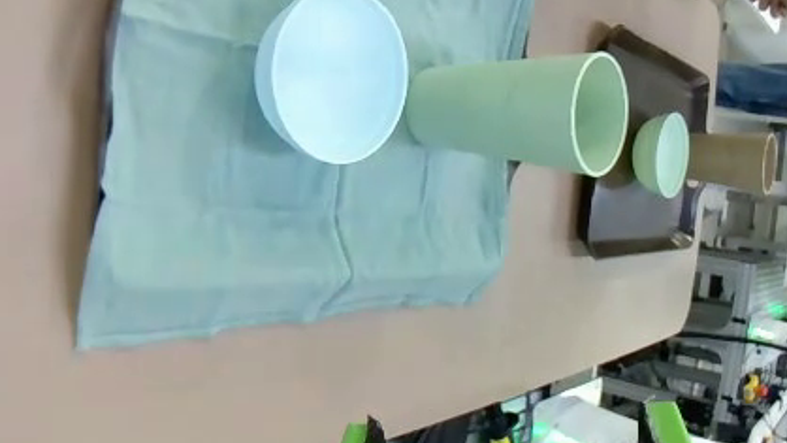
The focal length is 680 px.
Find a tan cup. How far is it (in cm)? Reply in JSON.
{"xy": [731, 159], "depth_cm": 92.6}
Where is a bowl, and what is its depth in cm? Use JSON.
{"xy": [330, 74], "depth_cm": 44.5}
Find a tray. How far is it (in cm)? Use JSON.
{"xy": [627, 219], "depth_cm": 94.6}
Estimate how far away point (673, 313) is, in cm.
119.1
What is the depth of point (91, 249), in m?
0.343
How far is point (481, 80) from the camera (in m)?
0.494
